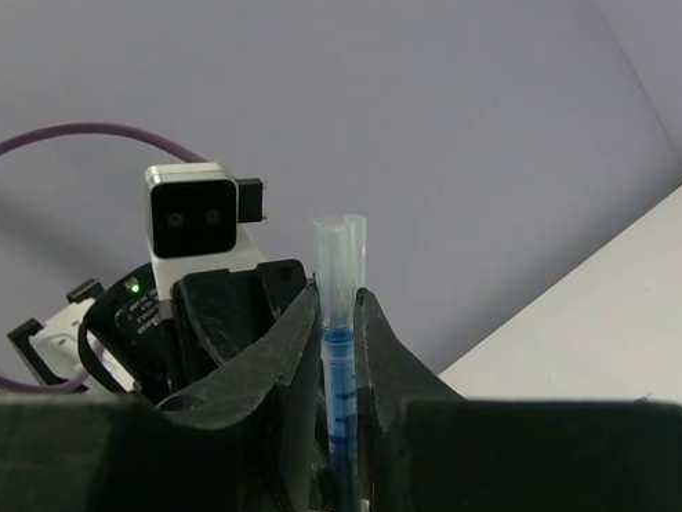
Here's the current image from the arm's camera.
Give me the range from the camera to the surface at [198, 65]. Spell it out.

Seven hundred seven millimetres

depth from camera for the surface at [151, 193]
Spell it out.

Two hundred fifty-five millimetres

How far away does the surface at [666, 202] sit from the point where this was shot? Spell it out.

Seven hundred forty-eight millimetres

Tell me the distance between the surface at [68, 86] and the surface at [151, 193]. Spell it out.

Five hundred twenty-nine millimetres

